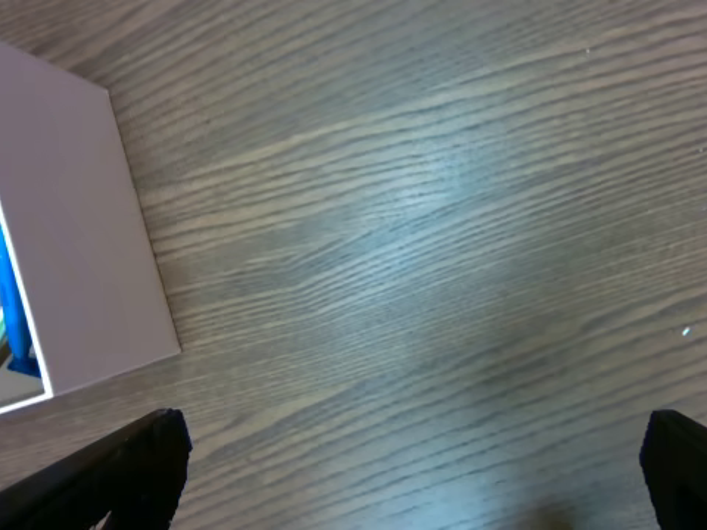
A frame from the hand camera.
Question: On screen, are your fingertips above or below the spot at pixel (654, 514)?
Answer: The fingertips appear above the spot at pixel (654, 514) in the image.

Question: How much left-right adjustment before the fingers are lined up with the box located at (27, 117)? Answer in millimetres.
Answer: It comes to 200 mm left.

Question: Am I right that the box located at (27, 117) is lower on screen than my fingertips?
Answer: No.

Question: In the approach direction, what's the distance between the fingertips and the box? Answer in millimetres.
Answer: Approx. 183 mm.

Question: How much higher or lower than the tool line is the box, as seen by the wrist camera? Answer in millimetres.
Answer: Just 38 mm up.

